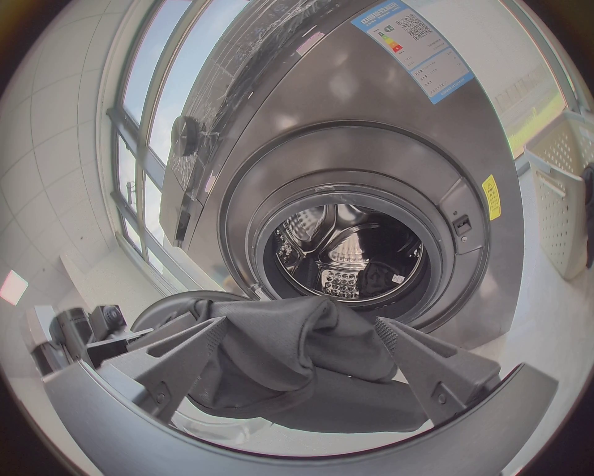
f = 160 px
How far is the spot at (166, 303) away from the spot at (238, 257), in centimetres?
About 18.9 cm.

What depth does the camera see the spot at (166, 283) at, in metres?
About 2.517 m.

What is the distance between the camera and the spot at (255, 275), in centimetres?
About 31.7 cm.

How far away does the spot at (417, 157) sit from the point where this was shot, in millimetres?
About 125 mm.

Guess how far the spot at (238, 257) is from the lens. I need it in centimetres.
About 30.1 cm.

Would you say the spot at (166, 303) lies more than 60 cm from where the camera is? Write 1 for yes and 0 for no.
0

